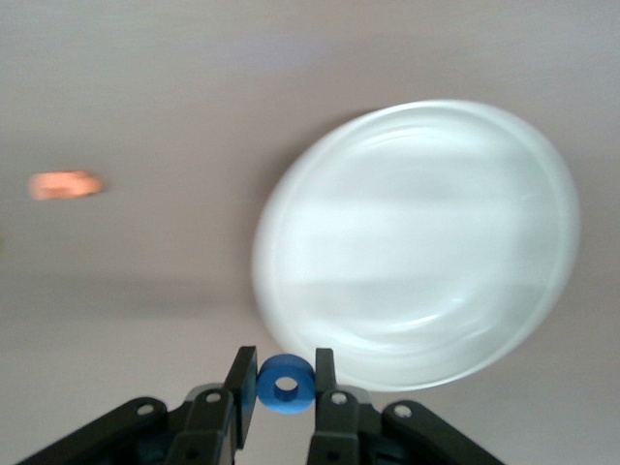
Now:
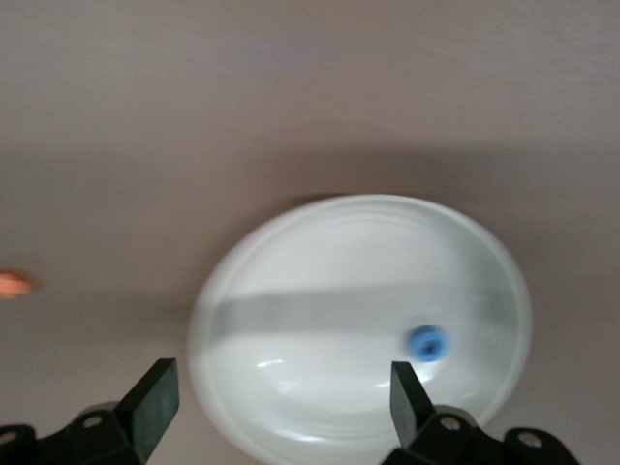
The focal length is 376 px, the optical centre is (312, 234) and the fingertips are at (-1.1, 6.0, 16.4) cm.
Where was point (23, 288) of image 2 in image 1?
[92, 187]
